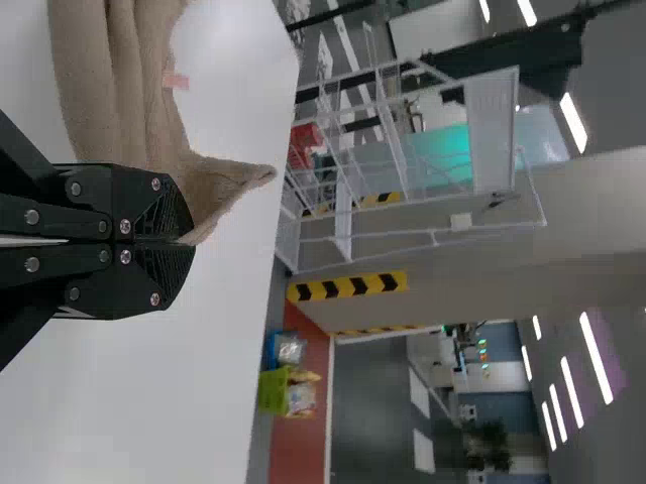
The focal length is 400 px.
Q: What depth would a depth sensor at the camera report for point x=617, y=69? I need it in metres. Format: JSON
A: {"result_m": 3.91}
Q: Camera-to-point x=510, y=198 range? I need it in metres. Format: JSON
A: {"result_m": 2.35}
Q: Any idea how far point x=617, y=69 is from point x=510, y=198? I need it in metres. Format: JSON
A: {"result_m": 2.78}
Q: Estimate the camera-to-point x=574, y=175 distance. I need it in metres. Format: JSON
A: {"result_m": 2.33}
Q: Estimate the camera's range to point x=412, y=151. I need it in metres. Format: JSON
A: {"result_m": 2.53}
